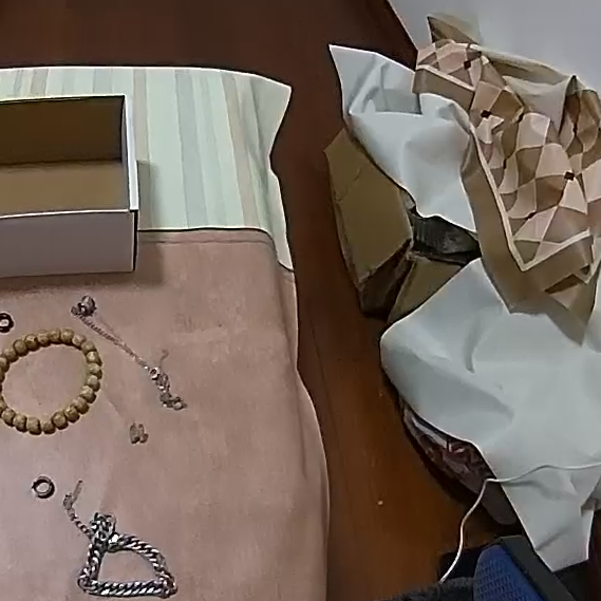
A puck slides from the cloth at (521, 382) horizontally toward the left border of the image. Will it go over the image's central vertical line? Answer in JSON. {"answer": "yes"}
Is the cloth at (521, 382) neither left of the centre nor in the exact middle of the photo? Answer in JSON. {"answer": "yes"}
